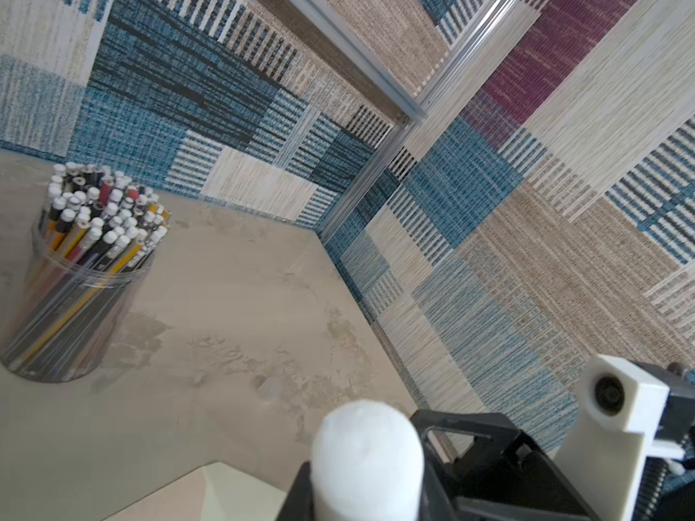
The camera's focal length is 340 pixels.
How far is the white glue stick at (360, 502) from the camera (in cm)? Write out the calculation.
True span ≈ 2.0 cm
Opposite edges: (314, 502), (420, 502)
Apparent span = 420 − 314 = 106 px
Depth = focal length × true span ÷ apparent span = 340 × 2.0 ÷ 106 = 6.4 cm
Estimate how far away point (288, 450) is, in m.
0.453
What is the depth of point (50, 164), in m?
0.481
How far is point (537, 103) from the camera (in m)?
0.669
